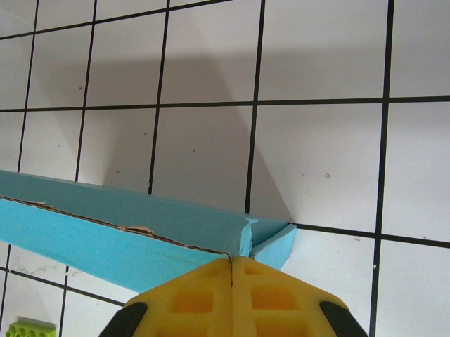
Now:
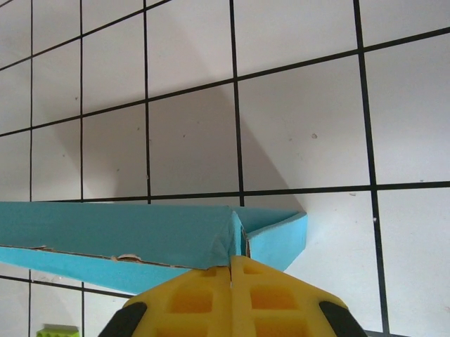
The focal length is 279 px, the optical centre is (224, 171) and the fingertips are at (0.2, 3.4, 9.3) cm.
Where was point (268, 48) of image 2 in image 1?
[293, 79]
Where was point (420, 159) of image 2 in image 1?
[427, 217]
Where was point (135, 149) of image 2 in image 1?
[139, 154]
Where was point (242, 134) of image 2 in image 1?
[254, 160]
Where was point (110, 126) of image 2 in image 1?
[114, 125]
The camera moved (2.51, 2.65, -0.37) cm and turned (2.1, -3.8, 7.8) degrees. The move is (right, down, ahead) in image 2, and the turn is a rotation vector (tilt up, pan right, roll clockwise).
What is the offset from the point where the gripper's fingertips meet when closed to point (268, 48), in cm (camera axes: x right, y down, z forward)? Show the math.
Match in image 1: (293, 79)
Lens distortion: small
Corrected for the turn = (293, 79) rotated by (-2.1, 3.8, -7.8) degrees = (299, 79)
Disparity in x = 299 - 268 = 31 px
Pixels from centre = 299 - 224 = 75 px
Depth = (focal length · move right - pixels from centre · move ahead) / disparity = (279 · 2.51 - 75 · (-0.37)) / 31 = (700.29 - (-27.75)) / 31 = 728.04 / 31 = 23.5 cm
Right of the camera = (x - centre x) · depth / focal length = (268 - 224) · 23.5 / 279 = 3.7 cm
Down from the camera = (y - centre y) · depth / focal length = (48 - 171) · 23.5 / 279 = -10.4 cm
From the fingertips = (right, down, depth) - fingertips = (3.7, -10.4, 23.5) - (0.2, 3.4, 9.3) = (3.5, -13.8, 14.2) cm
Between the fingers? no
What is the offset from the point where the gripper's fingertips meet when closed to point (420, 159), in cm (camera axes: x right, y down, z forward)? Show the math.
Match in image 1: (427, 217)
Lens distortion: small
Corrected for the turn = (427, 217) rotated by (-2.1, 3.8, -7.8) degrees = (463, 199)
Disparity in x = 463 - 420 = 43 px
Pixels from centre = 463 - 224 = 239 px
Depth = (focal length · move right - pixels from centre · move ahead) / disparity = (279 · 2.51 - 239 · (-0.37)) / 43 = (700.29 - (-88.43)) / 43 = 788.72 / 43 = 18.3 cm
Right of the camera = (x - centre x) · depth / focal length = (420 - 224) · 18.3 / 279 = 12.9 cm
Down from the camera = (y - centre y) · depth / focal length = (159 - 171) · 18.3 / 279 = -0.8 cm
From the fingertips = (right, down, depth) - fingertips = (12.9, -0.8, 18.3) - (0.2, 3.4, 9.3) = (12.7, -4.2, 9.0) cm
Between the fingers? no
